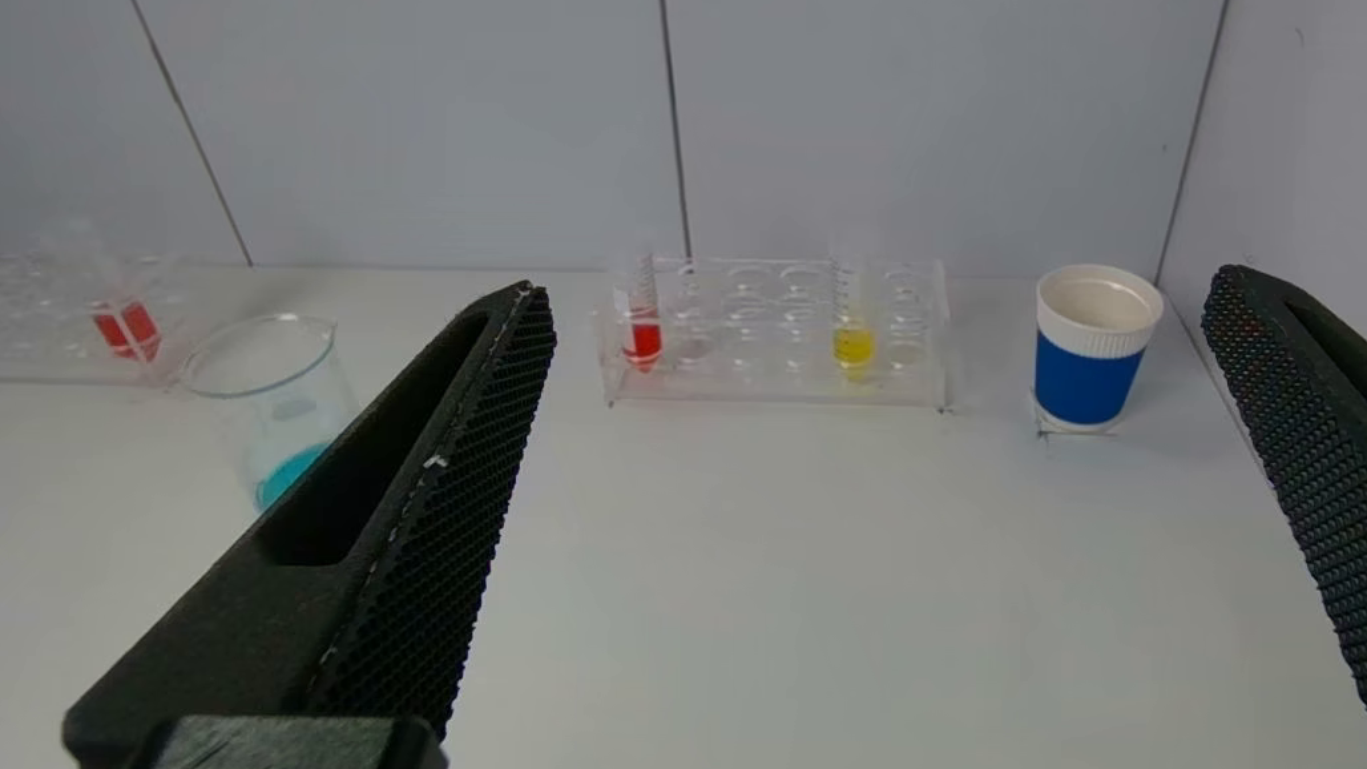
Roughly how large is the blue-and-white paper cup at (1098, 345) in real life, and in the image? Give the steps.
Real span ≈ 10.5 cm
Endpoints: (1095, 430), (1102, 267)
Span in the image = √((1102 - 1095)² + (430 - 267)²) = 163 px
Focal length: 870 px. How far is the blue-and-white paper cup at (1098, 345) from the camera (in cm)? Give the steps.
Distance = focal length · real span / span in the image = 870 · 10.5 / 163 = 56.0 cm
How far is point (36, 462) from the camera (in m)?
0.550
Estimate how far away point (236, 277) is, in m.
0.738
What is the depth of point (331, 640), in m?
0.070
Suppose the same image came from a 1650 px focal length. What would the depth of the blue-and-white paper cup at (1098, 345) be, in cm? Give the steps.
Distance = focal length · real span / span in the image = 1650 · 10.5 / 163 = 106.3 cm
